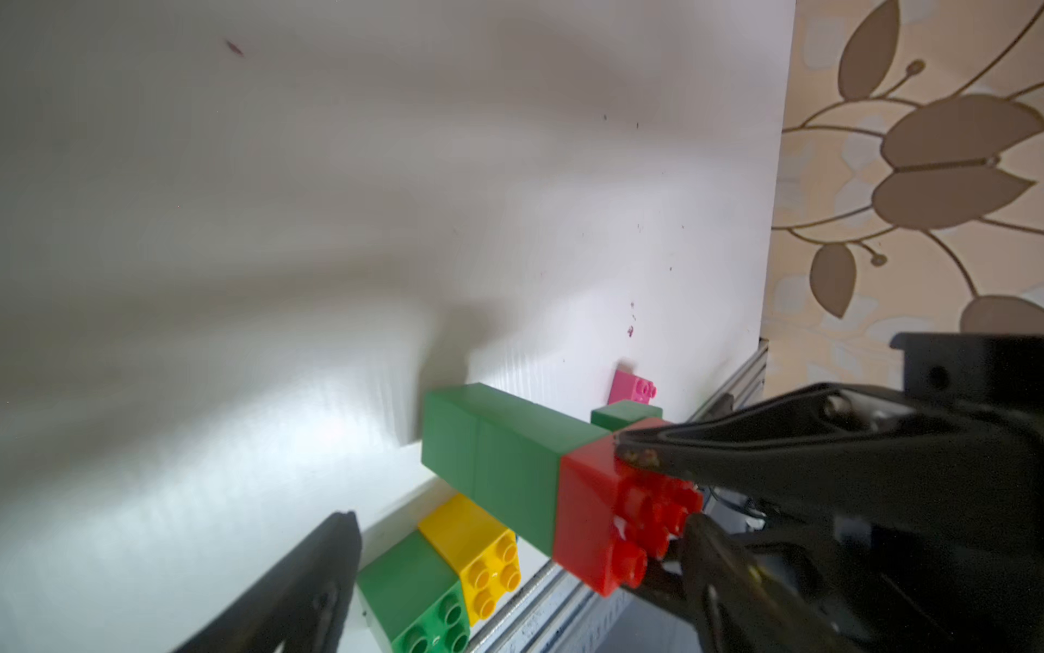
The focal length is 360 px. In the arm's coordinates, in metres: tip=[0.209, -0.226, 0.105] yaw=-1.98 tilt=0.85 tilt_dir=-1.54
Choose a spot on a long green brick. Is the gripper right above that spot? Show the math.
Long green brick: at (498, 441)
Going straight down, the gripper lands at: (376, 432)
Offset right in the image ≈ 0.024 m
Offset up in the image ≈ 0.005 m (measured parallel to the ground, though from here the point appears below the landing spot)
Image right, in the arm's axes = (cos(yaw), sin(yaw)) = (cos(-1.98), sin(-1.98)) = (-0.398, -0.917)
Image up, in the arm's axes = (-sin(yaw), cos(yaw)) = (0.917, -0.398)
Move = offset right × image right + offset up × image up = 0.024 × (-0.398, -0.917) + 0.005 × (0.917, -0.398) = (-0.005, -0.024) m
Target = tip + move = (0.209, -0.226) + (-0.005, -0.024) = (0.204, -0.250) m
Length of the move = √((-0.005)² + (-0.024)²) = 0.025 m
Lined up (within 0.02 m)? 0.025 ≥ 0.02, so no
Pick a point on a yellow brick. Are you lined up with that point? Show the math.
Yellow brick: at (469, 538)
Going straight down, the gripper lands at: (376, 432)
Offset right in the image ≈ 0.029 m
Offset up in the image ≈ -0.050 m
Image right, in the arm's axes = (cos(yaw), sin(yaw)) = (cos(-1.98), sin(-1.98)) = (-0.398, -0.917)
Image up, in the arm's axes = (-sin(yaw), cos(yaw)) = (0.917, -0.398)
Move = offset right × image right + offset up × image up = 0.029 × (-0.398, -0.917) + (-0.050) × (0.917, -0.398) = (-0.057, -0.007) m
Target = tip + move = (0.209, -0.226) + (-0.057, -0.007) = (0.152, -0.233) m
Length of the move = √((-0.057)² + (-0.007)²) = 0.057 m
Lined up (within 0.02 m)? 0.057 ≥ 0.02, so no
